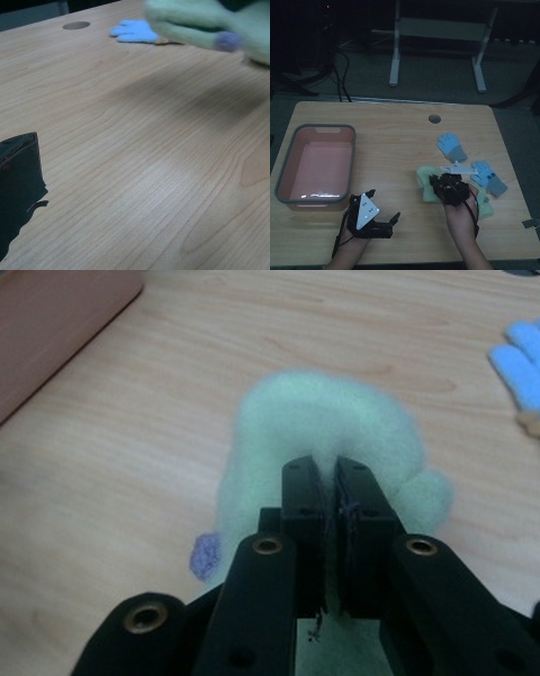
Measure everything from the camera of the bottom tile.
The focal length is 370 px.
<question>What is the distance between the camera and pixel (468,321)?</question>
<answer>about 266 millimeters</answer>
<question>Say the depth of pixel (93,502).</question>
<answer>about 218 millimeters</answer>
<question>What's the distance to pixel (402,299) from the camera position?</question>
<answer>about 288 millimeters</answer>
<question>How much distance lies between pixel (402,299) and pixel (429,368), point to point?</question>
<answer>about 81 millimeters</answer>
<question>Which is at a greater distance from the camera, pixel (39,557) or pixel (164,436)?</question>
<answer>pixel (164,436)</answer>
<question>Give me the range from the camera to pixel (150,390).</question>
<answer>about 263 millimeters</answer>
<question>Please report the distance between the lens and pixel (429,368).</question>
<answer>about 244 millimeters</answer>
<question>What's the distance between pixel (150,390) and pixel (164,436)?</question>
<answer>about 45 millimeters</answer>
